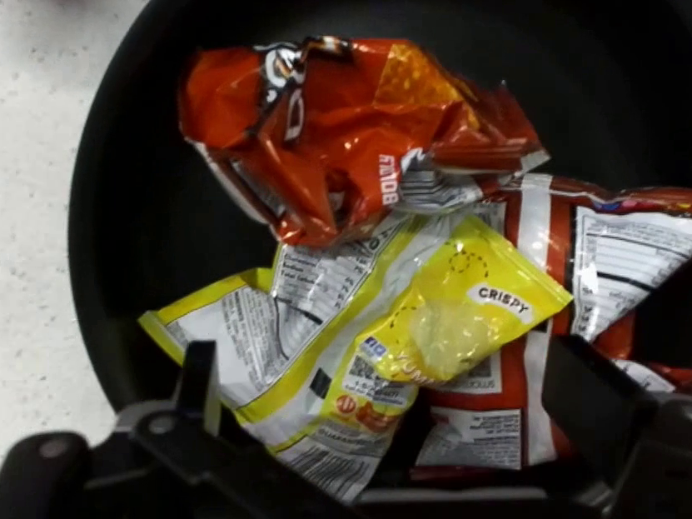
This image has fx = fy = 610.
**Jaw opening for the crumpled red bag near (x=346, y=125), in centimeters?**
About 6.4 cm, judging by the image.

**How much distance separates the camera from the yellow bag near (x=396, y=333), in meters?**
It's roughly 0.248 m from the lens.

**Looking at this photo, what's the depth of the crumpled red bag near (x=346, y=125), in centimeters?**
The crumpled red bag near (x=346, y=125) sits about 21.0 cm away.

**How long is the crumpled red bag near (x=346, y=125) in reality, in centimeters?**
11.9 cm, roughly.

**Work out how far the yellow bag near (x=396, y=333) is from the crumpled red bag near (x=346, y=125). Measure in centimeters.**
Straight line: 8.8 cm.

